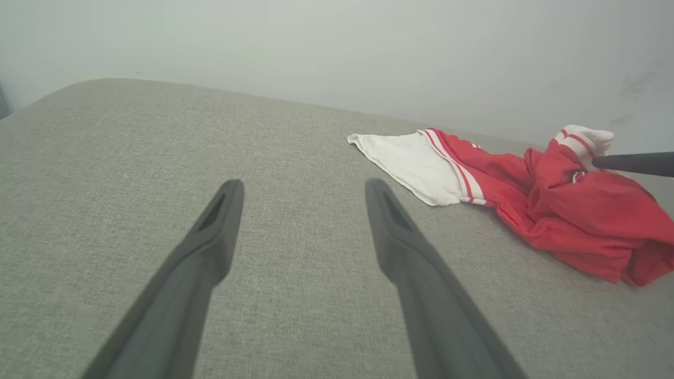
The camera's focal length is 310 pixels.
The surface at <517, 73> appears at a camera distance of 67.7 cm.
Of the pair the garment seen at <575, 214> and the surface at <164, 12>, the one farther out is the surface at <164, 12>.
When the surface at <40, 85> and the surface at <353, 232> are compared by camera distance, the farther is the surface at <40, 85>.
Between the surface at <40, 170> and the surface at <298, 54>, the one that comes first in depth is the surface at <40, 170>.
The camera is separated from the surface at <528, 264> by 28.4 cm.
